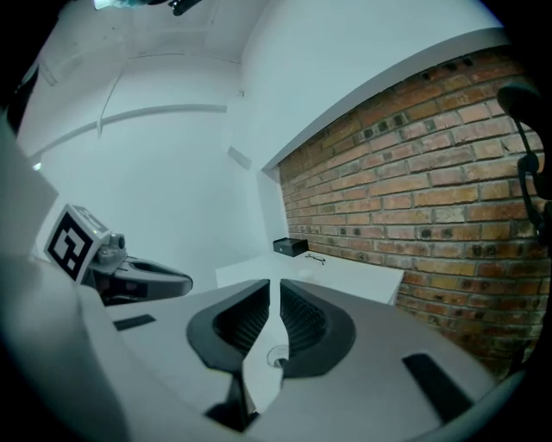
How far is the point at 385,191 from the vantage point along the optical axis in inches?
16.20

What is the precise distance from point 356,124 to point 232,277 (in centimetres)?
95.0

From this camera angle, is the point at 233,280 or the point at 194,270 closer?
the point at 233,280

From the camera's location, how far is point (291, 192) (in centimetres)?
93.4

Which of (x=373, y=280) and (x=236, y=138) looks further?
(x=236, y=138)

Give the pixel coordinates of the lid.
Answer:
[279,356]

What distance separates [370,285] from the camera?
0.363m

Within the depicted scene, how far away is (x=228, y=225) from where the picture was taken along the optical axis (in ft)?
3.211

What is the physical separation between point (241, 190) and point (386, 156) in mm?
963

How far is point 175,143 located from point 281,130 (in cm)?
84.2

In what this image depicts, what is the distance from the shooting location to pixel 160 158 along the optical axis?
2.459ft

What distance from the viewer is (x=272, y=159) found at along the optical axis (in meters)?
0.836

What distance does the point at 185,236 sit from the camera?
0.831m

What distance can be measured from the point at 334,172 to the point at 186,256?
1.100m

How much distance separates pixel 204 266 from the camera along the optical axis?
34.77 inches

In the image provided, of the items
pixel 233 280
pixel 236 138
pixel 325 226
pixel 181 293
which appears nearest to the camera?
pixel 181 293

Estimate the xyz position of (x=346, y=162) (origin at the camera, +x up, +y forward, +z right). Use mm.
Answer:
(260, 536, 326)

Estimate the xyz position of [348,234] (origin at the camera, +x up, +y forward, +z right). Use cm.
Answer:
(-7.7, 58.6, 35.5)
